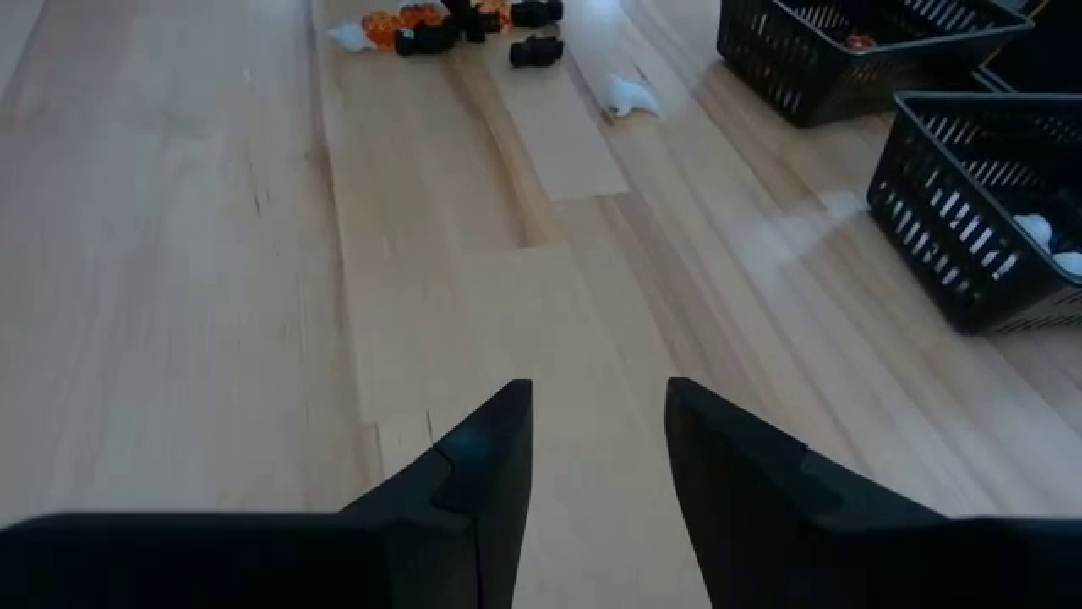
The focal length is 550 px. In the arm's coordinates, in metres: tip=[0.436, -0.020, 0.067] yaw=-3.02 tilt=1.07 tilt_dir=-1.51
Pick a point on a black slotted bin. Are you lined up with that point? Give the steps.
Black slotted bin: at (829, 83)
Where the gripper would land if lowered vertically: (552, 524)
Offset right in the picture ≈ 0.143 m
Offset up in the picture ≈ 0.221 m
Picture right, in the arm's axes = (cos(yaw), sin(yaw)) = (cos(-3.02), sin(-3.02)) = (-0.993, -0.121)
Picture up, in the arm's axes = (-sin(yaw), cos(yaw)) = (0.121, -0.993)
Move = offset right · picture right + offset up · picture up = 0.143 · (-0.993, -0.121) + 0.221 · (0.121, -0.993) = (-0.115, -0.237) m
Target = tip + move = (0.436, -0.020) + (-0.115, -0.237) = (0.321, -0.257) m
Length of the move = √((-0.115)² + (-0.237)²) = 0.263 m
Lined up (within 0.02 m)? 0.263 ≥ 0.02, so no
